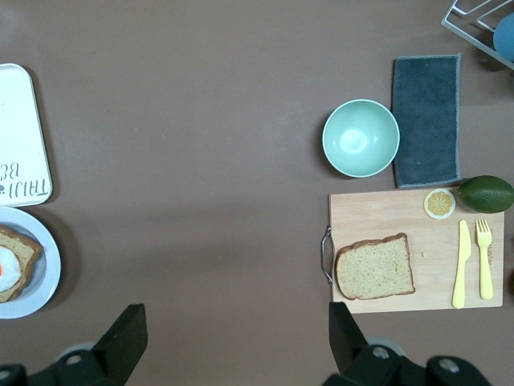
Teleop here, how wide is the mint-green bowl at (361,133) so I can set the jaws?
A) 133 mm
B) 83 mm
A) 133 mm
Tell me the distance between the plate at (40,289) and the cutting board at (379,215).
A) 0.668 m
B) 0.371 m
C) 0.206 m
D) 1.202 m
A) 0.668 m
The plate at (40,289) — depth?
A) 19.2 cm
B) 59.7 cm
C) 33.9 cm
B) 59.7 cm
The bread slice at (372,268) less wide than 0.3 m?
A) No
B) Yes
B) Yes
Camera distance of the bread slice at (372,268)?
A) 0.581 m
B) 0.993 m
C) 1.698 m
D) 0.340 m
A) 0.581 m
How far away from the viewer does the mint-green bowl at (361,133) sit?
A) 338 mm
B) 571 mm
B) 571 mm
